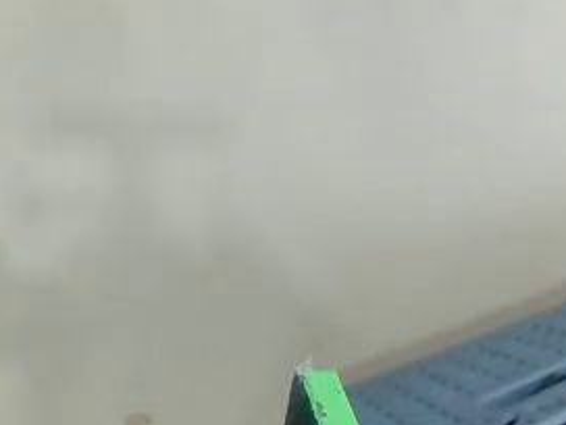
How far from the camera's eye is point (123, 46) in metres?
0.33

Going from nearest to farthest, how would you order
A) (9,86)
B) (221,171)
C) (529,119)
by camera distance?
1. (9,86)
2. (221,171)
3. (529,119)

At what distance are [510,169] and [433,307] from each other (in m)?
0.08

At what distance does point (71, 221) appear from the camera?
32.3cm

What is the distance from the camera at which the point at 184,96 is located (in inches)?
13.10

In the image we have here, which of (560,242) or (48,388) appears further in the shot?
(560,242)

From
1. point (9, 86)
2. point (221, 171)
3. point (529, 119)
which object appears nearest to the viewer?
point (9, 86)

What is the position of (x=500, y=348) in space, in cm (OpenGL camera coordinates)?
(10.5, -6.5, -35.0)

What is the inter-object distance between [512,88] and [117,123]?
0.655ft

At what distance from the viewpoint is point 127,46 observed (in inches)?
12.80

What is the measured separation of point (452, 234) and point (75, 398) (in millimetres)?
196

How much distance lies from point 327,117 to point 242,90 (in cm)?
4.2

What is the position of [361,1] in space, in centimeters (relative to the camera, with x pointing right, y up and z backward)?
(3.9, 10.0, -35.2)

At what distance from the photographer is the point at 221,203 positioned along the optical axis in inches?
13.37

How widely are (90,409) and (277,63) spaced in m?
0.18

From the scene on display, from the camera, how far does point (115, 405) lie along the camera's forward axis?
0.33 m

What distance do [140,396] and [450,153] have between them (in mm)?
188

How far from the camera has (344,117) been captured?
35.2 centimetres

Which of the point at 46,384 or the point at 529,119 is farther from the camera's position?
the point at 529,119

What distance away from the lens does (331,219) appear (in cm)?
35.3

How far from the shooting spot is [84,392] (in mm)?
328

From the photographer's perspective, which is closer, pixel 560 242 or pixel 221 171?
pixel 221 171

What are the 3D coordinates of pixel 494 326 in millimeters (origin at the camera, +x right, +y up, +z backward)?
(110, -58, -379)
